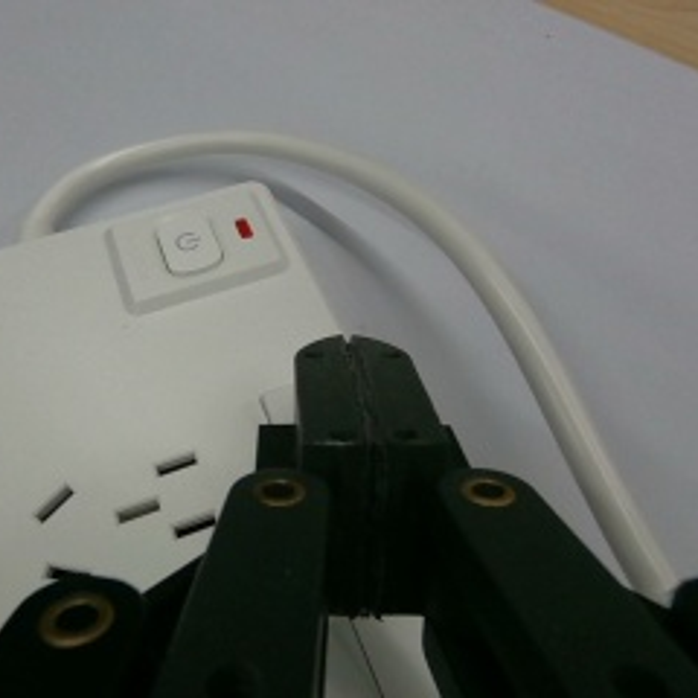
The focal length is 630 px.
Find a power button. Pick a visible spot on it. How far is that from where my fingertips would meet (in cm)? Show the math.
Where the fingertips would meet: at (342, 385), depth ≈ 11.2 cm
Power button: at (187, 242), depth ≈ 14.8 cm
Forward = object depth − fingertip depth = 14.8 − 11.2 = 3.6 cm
Right of the fingertips ≈ -3.3 cm
Down from the fingertips ≈ -3.1 cm
Distance = √(forward² + right² + down²) = √(3.6² + (-3.3)² + (-3.1)²) = 5.8 cm
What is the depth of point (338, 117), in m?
0.217
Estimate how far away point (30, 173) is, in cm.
20.3
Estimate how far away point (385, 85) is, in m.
0.227
